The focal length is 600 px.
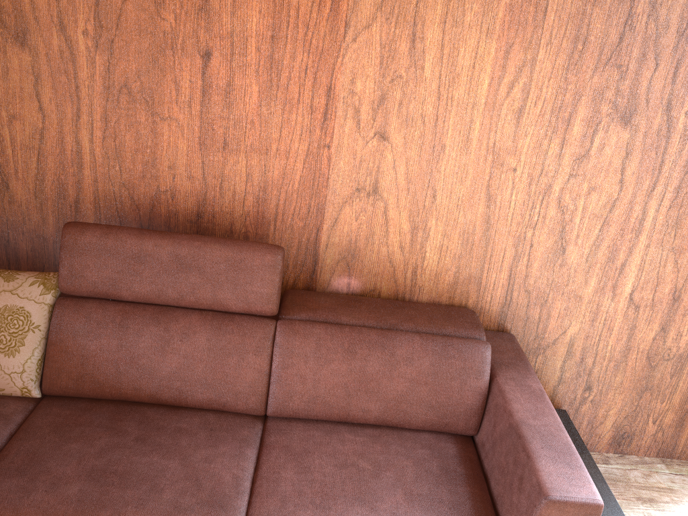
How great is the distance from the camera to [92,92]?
1.73 m

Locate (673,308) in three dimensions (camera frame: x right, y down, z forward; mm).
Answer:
(1090, 159, 2031)

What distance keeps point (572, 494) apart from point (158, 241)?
1244 mm

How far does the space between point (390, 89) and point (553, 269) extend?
797mm

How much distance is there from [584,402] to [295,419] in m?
1.11

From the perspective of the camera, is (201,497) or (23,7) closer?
(201,497)

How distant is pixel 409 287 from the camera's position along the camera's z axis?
1987mm

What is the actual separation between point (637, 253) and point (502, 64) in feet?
2.54

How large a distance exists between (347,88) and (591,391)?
138 cm

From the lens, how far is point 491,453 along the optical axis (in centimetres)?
163

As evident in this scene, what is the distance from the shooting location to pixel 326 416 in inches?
67.3

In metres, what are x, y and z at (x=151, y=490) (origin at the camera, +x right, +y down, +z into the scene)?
(-0.47, 0.54, 1.40)

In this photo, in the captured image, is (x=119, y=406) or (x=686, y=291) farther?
(x=686, y=291)

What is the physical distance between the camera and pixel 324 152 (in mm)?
1812

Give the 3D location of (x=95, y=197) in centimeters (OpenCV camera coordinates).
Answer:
(-81, -20, 185)

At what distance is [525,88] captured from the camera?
175cm

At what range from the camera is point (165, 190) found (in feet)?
6.06

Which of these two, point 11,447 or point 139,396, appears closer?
point 11,447

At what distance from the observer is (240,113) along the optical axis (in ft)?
5.79

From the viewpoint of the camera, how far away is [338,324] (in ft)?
5.80

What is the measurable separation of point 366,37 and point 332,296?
789 mm

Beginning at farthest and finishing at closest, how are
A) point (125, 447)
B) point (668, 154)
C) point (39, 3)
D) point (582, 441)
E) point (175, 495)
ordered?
point (582, 441) → point (668, 154) → point (39, 3) → point (125, 447) → point (175, 495)

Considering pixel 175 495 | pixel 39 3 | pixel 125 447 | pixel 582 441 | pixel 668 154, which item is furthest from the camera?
pixel 582 441
